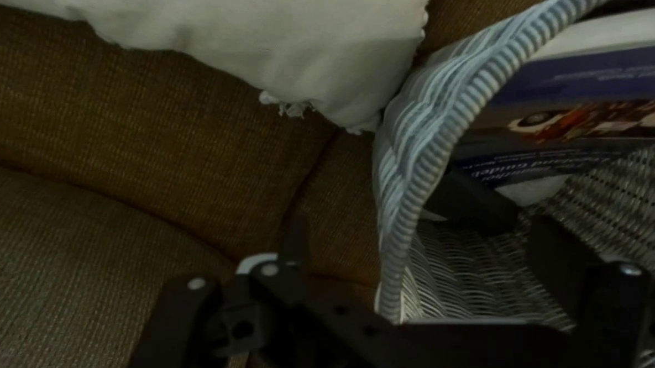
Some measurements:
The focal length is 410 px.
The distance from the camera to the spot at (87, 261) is 12.1 inches.
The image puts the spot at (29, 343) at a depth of 9.6 inches.
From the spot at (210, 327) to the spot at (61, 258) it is 10.0 inches.
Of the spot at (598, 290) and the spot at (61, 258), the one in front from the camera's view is the spot at (598, 290).
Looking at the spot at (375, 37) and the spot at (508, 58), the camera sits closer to the spot at (508, 58).
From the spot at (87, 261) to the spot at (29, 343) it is 3.0 inches.
